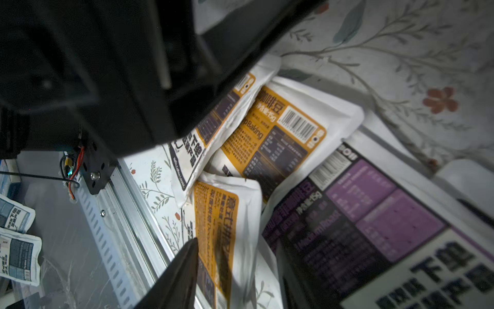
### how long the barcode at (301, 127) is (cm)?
2.1 centimeters

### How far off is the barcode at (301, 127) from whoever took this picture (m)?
0.103 meters

